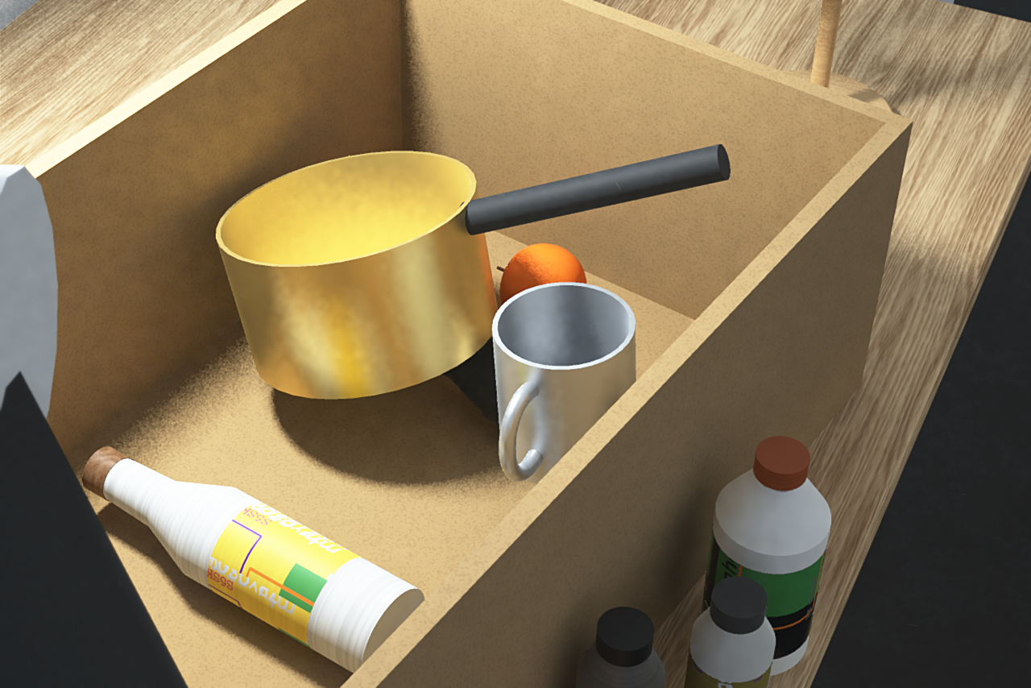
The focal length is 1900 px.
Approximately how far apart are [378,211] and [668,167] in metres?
0.259

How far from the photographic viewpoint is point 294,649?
1119 mm

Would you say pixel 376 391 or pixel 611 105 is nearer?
pixel 376 391

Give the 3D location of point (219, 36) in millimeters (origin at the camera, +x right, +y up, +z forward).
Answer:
(-254, 264, 1626)

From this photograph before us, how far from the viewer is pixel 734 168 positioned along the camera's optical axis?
1257 millimetres

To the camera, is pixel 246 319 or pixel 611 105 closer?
pixel 246 319

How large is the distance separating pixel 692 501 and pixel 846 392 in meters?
0.233

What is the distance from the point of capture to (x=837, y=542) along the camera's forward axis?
120.0cm

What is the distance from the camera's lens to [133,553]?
3.849ft

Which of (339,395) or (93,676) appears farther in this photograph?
(339,395)

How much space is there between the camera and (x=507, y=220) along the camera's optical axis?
1172 mm

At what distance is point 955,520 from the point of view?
6.967ft

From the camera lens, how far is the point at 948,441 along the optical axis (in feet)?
7.282

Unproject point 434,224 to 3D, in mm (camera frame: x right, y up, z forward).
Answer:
(-55, 82, 1293)

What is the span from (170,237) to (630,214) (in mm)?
323

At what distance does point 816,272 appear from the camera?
3.690ft

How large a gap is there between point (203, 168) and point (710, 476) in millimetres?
391
